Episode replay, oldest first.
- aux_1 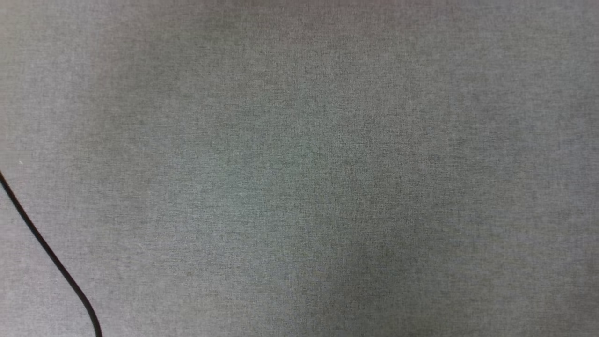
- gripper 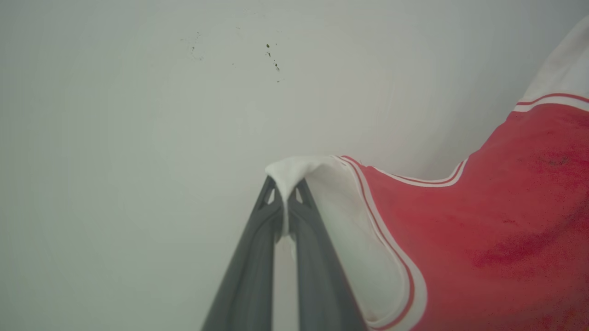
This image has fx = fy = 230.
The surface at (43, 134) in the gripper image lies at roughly 10.1 inches from the camera.
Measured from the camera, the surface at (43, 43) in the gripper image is 9.7 inches away.
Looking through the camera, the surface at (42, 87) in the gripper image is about 9.9 inches away.
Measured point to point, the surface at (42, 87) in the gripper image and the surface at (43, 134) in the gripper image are 2.2 inches apart.
